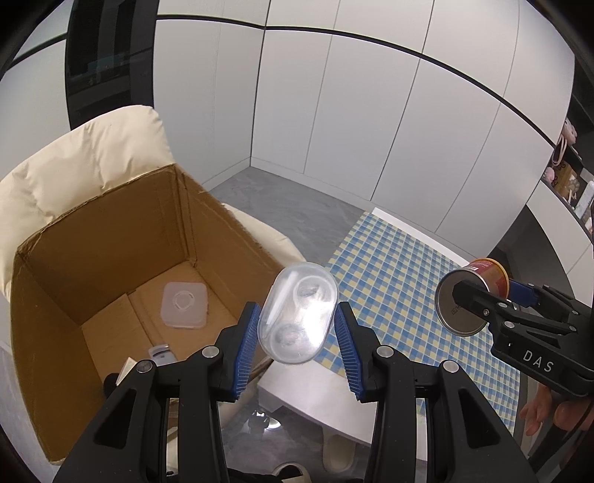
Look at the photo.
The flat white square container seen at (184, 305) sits 34.4 cm from the camera.
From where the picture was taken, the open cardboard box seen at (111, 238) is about 26.7 cm away.
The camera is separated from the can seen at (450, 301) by 15.3 cm.
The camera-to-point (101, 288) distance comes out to 29.0 cm.
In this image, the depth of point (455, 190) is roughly 103.4 cm.
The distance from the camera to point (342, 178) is 136.0 cm.
